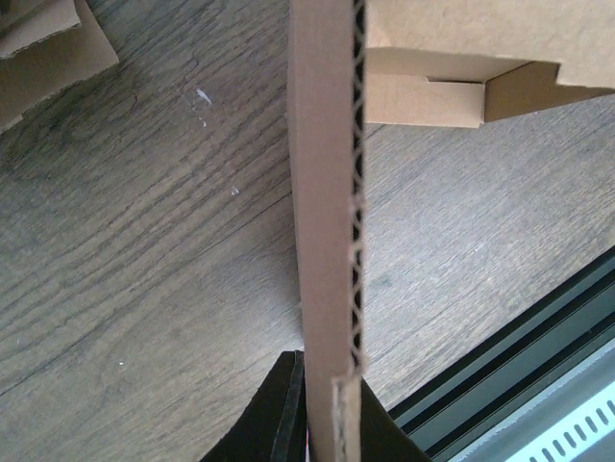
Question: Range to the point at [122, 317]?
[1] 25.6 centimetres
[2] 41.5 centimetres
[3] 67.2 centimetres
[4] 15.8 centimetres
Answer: 1

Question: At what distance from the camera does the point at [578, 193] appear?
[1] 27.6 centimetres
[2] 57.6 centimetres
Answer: 1

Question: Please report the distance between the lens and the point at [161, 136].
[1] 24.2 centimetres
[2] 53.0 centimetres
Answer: 1

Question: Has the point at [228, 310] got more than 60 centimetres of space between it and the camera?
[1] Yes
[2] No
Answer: 2

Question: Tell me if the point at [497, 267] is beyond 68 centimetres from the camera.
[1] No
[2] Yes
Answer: 1

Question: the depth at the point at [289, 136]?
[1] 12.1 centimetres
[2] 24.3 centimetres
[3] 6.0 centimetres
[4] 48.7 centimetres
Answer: 2

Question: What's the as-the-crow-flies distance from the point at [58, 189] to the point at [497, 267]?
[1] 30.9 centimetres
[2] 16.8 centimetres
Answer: 1

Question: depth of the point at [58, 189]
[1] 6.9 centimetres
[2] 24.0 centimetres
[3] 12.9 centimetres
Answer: 2

